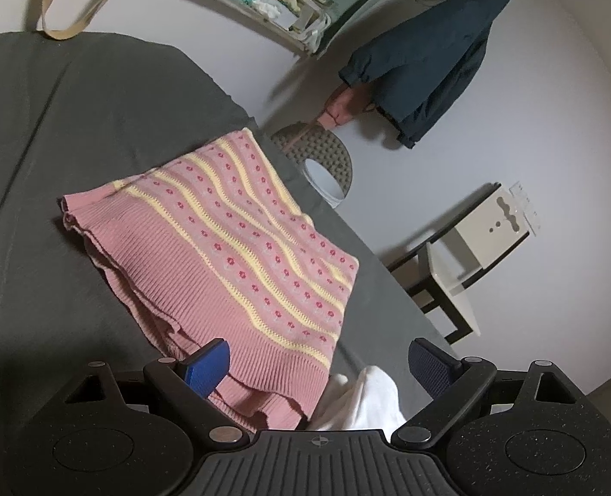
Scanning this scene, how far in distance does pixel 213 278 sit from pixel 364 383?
5.83 inches

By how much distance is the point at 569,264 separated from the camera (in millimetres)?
1460

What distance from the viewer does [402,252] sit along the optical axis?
1.737 meters

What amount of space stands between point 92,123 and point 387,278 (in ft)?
1.695

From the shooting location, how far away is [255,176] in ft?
1.229

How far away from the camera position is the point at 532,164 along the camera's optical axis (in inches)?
53.33

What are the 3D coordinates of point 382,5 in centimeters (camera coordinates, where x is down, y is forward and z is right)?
(-110.5, 113.1, 32.9)

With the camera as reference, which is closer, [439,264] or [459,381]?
[459,381]

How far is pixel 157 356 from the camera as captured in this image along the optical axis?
7.59 inches

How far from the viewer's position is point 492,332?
1.733m

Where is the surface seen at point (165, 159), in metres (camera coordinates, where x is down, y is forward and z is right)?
(-0.099, 0.325, -0.155)

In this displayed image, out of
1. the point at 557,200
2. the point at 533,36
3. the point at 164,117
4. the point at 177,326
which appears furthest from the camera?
the point at 557,200

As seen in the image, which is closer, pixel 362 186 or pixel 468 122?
pixel 468 122

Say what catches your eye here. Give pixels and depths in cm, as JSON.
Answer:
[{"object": "dark grey sheet", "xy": [61, 139], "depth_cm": 22.3}, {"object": "white garment", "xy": [363, 400], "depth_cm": 23.4}, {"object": "folded pink sweater", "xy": [216, 258], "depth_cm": 25.8}]

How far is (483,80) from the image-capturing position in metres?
1.263

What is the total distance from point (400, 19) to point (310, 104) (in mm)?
624

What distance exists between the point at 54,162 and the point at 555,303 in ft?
7.430

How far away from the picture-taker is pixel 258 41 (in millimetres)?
817
